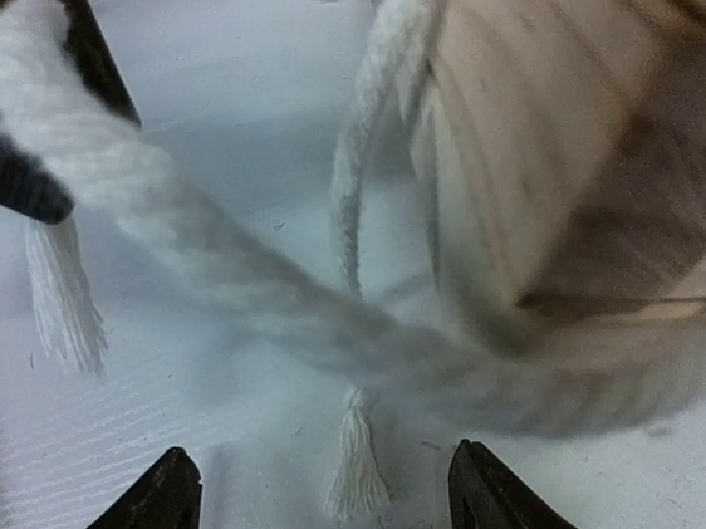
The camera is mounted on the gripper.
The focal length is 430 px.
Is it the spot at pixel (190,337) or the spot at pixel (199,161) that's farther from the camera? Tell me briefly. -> The more distant is the spot at pixel (199,161).
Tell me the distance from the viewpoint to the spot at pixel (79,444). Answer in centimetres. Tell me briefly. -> 10.5 cm.
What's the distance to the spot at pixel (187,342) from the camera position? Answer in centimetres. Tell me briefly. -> Maybe 13.0 cm.
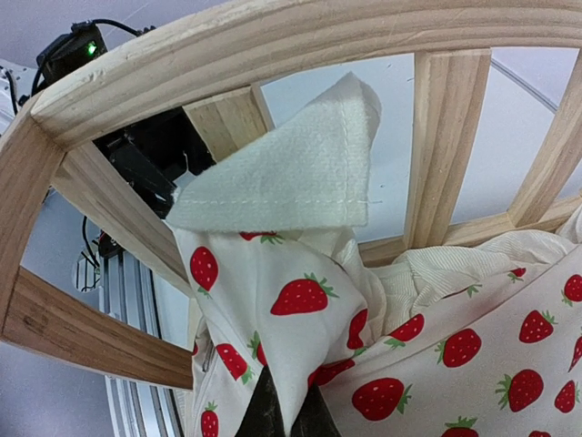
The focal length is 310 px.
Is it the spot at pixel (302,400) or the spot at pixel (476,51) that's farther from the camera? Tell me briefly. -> The more distant is the spot at pixel (476,51).
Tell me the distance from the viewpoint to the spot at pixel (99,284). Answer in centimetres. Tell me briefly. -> 40.3 cm.
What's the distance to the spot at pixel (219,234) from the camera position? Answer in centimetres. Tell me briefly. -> Maybe 12.6 cm.
